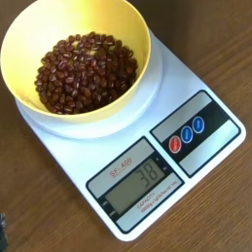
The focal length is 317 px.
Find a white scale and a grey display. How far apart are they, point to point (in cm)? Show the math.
White scale: pixel (181, 91), depth ≈ 30.4 cm
Grey display: pixel (138, 180), depth ≈ 27.7 cm
Offset across the image ≈ 9.0 cm
Depth offset = 30.4 - 27.7 = 2.7 cm
Total distance = sqrt(offset across the image^2 + depth offset^2) = sqrt(9.0^2 + 2.7^2) = 9.4 cm
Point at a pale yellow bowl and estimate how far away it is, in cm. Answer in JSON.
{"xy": [30, 26], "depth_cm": 27.3}
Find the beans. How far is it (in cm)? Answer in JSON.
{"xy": [86, 69], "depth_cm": 28.3}
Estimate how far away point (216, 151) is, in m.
0.289
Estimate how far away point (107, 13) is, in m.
0.285
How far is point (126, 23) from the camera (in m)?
0.282
